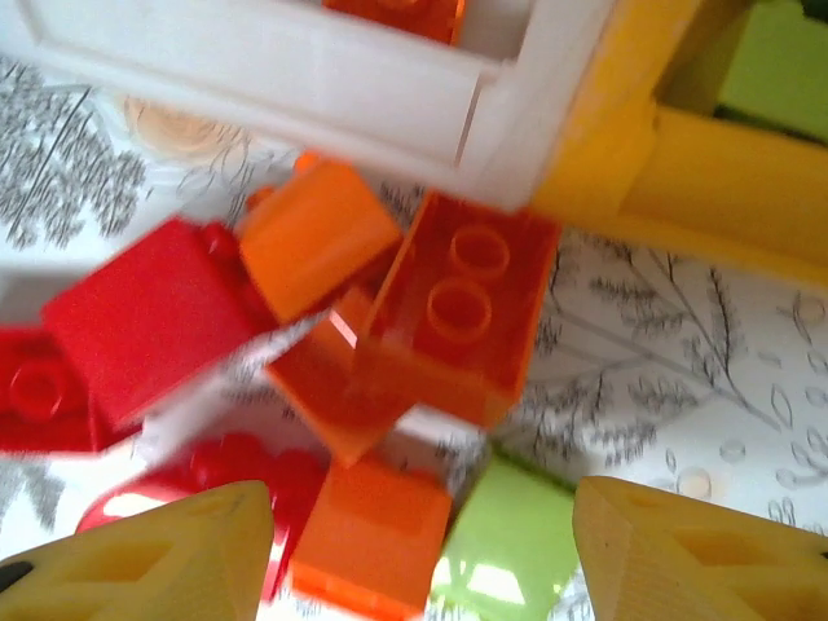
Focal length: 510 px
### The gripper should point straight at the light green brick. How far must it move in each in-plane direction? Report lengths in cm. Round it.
2 centimeters right, 3 centimeters down

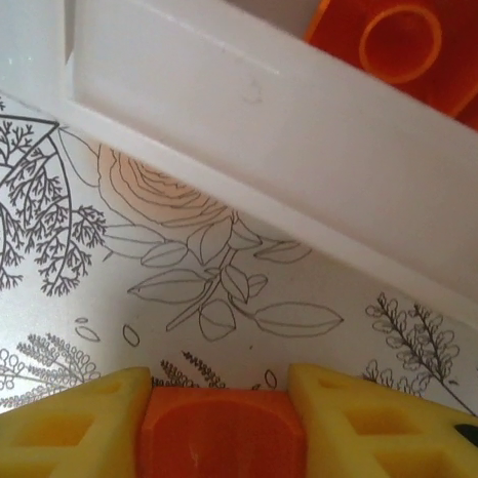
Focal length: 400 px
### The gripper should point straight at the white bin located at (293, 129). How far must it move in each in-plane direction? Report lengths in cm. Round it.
1 centimeter right, 6 centimeters up

